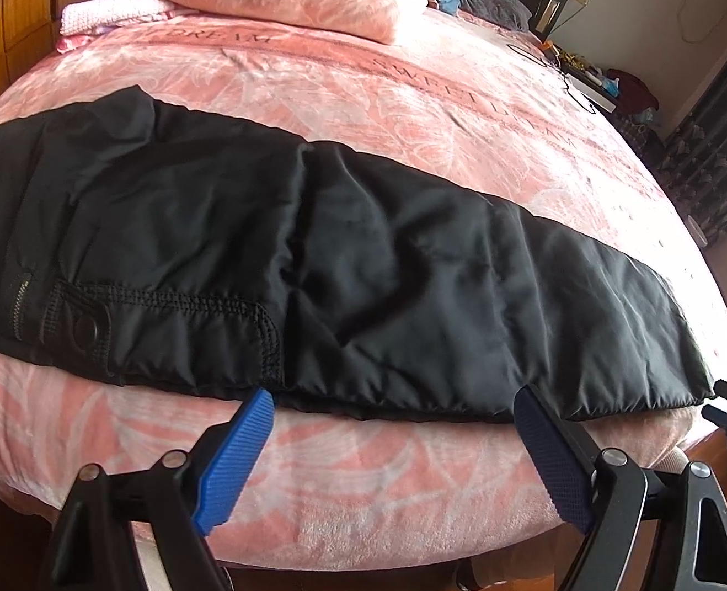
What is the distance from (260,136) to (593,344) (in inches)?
11.89

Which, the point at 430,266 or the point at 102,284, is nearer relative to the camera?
the point at 102,284

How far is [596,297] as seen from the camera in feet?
0.78

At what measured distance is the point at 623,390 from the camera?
19.8cm

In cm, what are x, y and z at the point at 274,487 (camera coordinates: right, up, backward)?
(-4.9, -10.0, -15.3)

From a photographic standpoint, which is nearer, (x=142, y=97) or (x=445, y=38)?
(x=142, y=97)

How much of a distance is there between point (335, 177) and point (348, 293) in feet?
0.28

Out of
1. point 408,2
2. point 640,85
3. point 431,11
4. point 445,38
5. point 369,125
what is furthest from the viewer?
point 640,85

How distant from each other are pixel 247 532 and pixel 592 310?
0.29m

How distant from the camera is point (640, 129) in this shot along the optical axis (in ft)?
4.87

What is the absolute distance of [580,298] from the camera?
235 millimetres

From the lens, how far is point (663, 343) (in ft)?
0.79

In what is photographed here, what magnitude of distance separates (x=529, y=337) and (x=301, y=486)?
17.4 centimetres

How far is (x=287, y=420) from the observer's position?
175mm

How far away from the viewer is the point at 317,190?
8.47 inches

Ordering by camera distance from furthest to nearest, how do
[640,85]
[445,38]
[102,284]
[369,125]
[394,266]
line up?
[640,85], [445,38], [369,125], [394,266], [102,284]

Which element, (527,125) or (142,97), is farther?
(527,125)

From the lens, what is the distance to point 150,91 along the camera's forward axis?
0.944 feet

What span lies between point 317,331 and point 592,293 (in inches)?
8.89

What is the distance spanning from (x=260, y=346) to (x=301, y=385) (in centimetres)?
2.9

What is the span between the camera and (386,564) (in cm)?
14.5

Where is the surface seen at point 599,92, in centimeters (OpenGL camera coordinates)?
(131.0, 117.0, -131.5)

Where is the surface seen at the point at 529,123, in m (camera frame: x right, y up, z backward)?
(0.291, 0.311, -0.498)
